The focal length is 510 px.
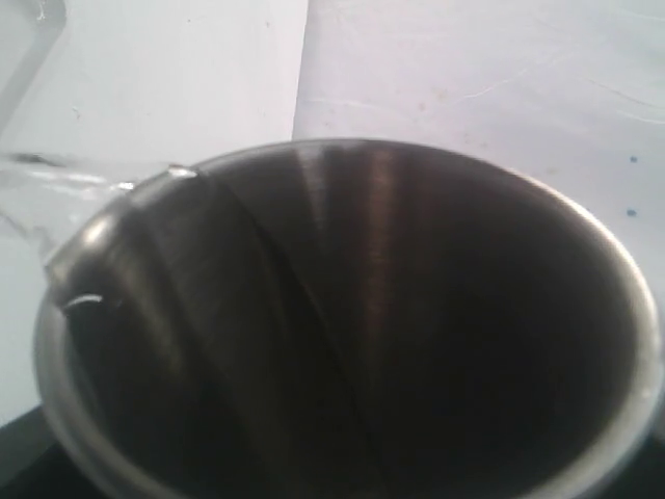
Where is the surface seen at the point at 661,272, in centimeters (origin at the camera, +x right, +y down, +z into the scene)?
(32.6, 4.6, 51.1)

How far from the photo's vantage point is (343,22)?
32.55 inches

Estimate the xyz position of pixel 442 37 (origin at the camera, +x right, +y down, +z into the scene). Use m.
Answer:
(0.157, -0.267, 0.730)

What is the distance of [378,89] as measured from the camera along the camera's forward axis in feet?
2.463

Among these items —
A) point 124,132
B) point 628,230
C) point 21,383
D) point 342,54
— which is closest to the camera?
point 21,383

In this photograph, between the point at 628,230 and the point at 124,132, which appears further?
the point at 628,230

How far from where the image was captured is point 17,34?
337 mm

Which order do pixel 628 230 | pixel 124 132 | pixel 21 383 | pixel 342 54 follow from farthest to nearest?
pixel 342 54
pixel 628 230
pixel 124 132
pixel 21 383

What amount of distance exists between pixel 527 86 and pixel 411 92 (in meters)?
0.154

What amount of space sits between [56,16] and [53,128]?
0.276ft

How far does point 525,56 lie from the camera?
657mm

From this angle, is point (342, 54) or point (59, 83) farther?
point (342, 54)

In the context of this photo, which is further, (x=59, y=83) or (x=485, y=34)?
(x=485, y=34)

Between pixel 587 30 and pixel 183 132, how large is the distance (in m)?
0.493

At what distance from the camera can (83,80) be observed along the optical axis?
1.269ft

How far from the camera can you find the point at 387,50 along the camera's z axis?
768 millimetres

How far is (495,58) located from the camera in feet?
2.227

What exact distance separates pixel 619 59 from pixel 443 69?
21.4 centimetres

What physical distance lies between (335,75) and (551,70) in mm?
313

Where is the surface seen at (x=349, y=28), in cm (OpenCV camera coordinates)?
(2.9, -31.4, 81.7)

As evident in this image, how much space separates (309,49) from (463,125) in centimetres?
31.1

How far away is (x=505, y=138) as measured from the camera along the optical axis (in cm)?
64.0

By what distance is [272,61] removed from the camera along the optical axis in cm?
72.2
